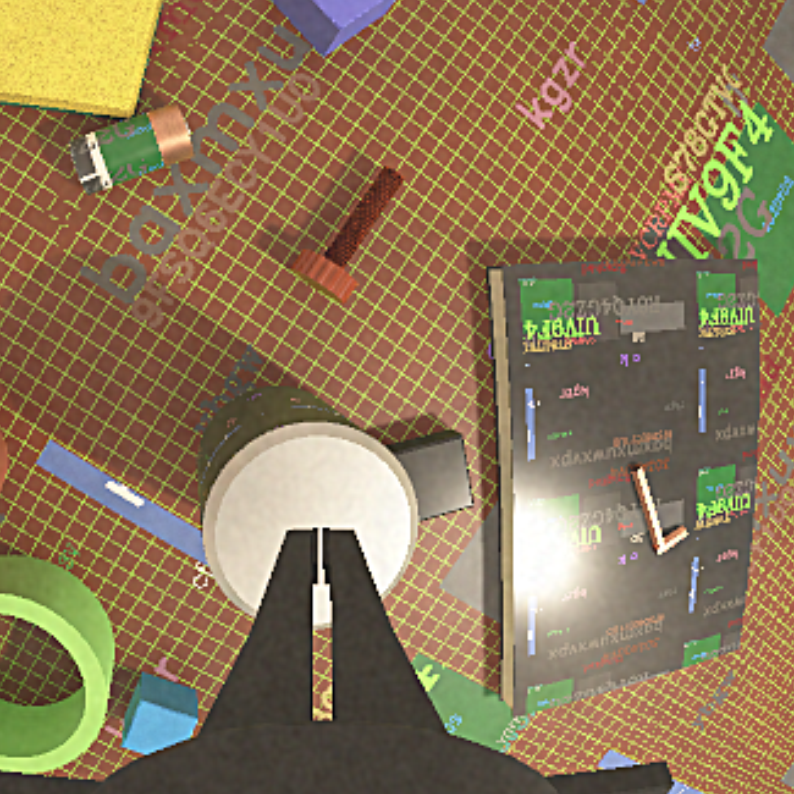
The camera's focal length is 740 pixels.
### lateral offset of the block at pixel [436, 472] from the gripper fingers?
Right by 5.5 centimeters

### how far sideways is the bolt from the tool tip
Right by 1.3 centimeters

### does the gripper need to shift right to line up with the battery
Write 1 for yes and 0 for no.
0

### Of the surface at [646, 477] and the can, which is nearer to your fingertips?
The can

